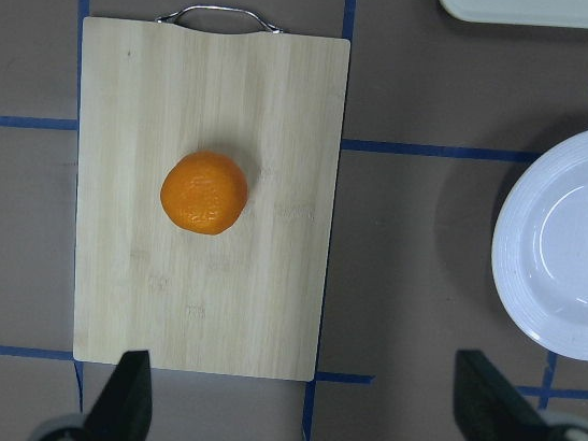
### Panning which way, right or left, would be sensible if you want the orange at column 205, row 187 centred in the shot?
left

### On which side should I place a label so it stays clear of the orange at column 205, row 187, right or left?
right

